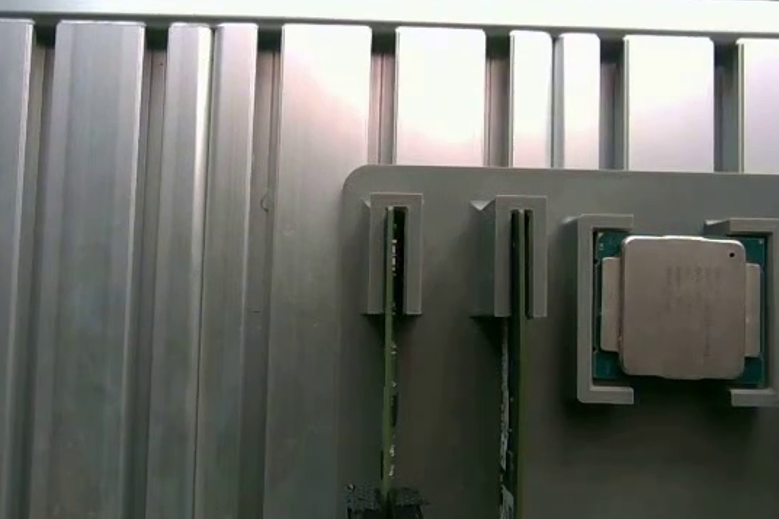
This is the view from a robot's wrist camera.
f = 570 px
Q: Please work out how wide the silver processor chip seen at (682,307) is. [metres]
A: 0.038
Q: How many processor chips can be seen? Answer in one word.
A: One
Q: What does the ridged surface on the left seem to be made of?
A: Bare silvery metal
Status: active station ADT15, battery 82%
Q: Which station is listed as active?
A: The active station is ADT15.
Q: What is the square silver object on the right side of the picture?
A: It looks like a computer processor chip sitting in a grey holder.
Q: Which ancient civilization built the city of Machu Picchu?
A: Machu Picchu was built by the Inca.
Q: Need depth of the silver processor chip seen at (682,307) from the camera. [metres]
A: 0.171
